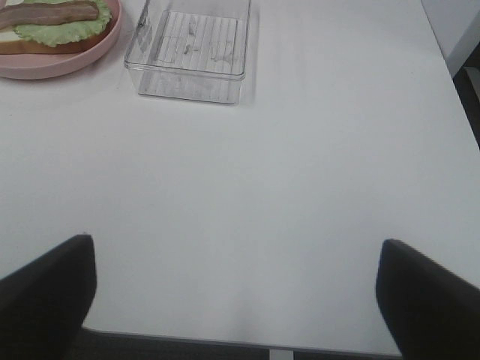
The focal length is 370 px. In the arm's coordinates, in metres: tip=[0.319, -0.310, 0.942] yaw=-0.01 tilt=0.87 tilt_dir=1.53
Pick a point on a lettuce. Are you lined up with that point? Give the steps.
Lettuce: pixel (50, 35)
Spot straight below the gripper: (225, 331)
Error right in the picture ≈ -0.210 m
Error up in the picture ≈ 0.323 m
Picture right, in the arm's axes = (cos(yaw), sin(yaw)) = (cos(-0.01), sin(-0.01)) = (1.000, -0.010)
Picture up, in the arm's axes = (-sin(yaw), cos(yaw)) = (0.010, 1.000)
Move = error right × picture right + error up × picture up = -0.210 × (1.000, -0.010) + 0.323 × (0.010, 1.000) = (-0.207, 0.325) m
Target = tip + move = (0.319, -0.310) + (-0.207, 0.325) = (0.112, 0.015) m
Length of the move = √((-0.207)² + 0.325²) = 0.385 m
Lined up (within 0.02 m)? 0.385 ≥ 0.02, so no
